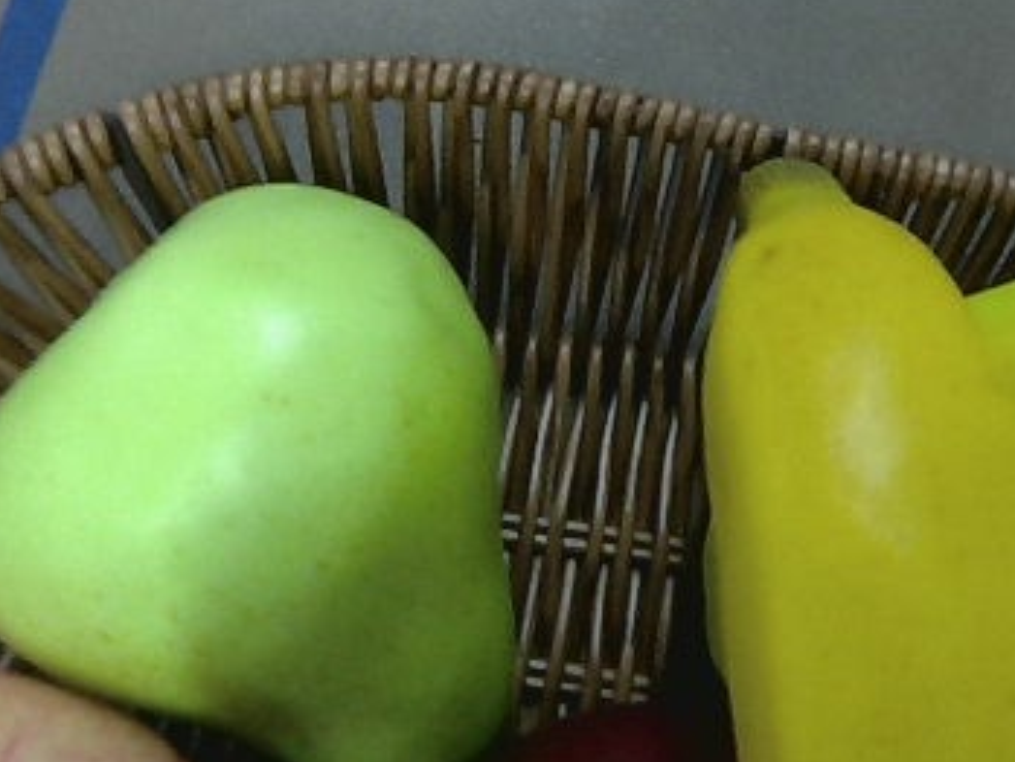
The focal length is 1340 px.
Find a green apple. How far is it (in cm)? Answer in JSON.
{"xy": [228, 507], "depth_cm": 15.9}
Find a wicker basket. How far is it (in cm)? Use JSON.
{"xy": [577, 199], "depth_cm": 22.0}
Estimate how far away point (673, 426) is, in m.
0.238
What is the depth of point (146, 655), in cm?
16.4
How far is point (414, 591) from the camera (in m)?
0.175
